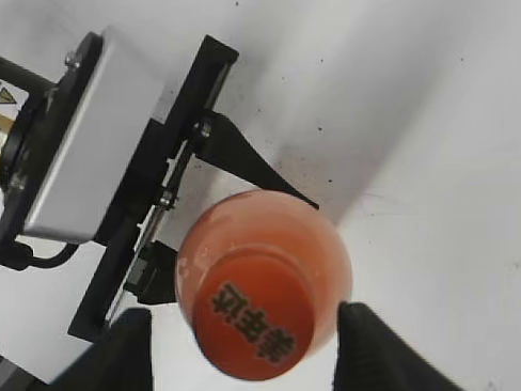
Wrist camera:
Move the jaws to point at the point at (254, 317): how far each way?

Centering the claw on the point at (254, 317) means moving it 0.2 centimeters right and 0.5 centimeters up.

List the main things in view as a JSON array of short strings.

["orange rounded object with white characters", "black and grey gripper mechanism", "two dark fingertips", "pale surface"]

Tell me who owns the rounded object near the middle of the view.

I can't tell who owns it from the photo.

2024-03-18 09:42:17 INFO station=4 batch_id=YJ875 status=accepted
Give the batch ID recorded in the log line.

The batch ID is YJ875.

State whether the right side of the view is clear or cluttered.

The right side of the view is clear.

